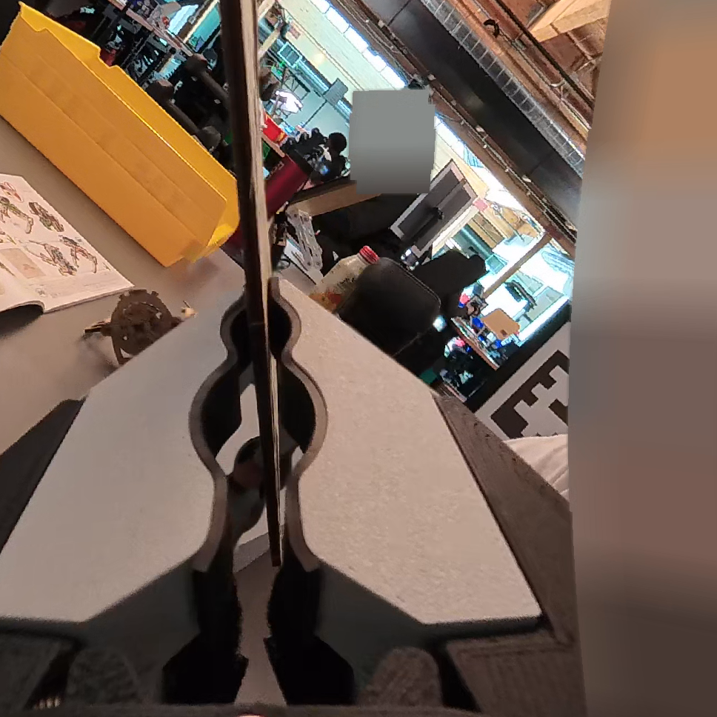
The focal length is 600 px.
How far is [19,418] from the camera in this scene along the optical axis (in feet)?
0.914

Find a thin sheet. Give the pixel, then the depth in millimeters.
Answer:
(234, 14), 73 millimeters

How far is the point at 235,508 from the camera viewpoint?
0.969 feet

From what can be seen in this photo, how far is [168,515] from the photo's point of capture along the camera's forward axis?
0.074 metres

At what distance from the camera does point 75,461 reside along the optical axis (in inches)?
3.14

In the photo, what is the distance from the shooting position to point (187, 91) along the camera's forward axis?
1.229 metres

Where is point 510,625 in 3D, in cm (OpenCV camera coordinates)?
(1.5, 2.9, 6.8)

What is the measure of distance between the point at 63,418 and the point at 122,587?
33mm

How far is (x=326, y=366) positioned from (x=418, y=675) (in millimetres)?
53

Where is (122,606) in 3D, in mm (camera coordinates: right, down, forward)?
(-26, 27, 63)

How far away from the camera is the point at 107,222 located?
586mm

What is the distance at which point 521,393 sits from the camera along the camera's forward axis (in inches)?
39.87

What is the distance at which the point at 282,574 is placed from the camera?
337mm
